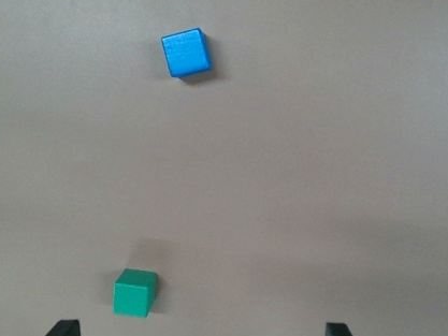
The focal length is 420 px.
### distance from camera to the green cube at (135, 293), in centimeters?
About 55.0 cm from the camera.

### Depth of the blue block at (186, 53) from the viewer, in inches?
20.0 in from the camera.

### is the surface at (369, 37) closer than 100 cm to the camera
Yes

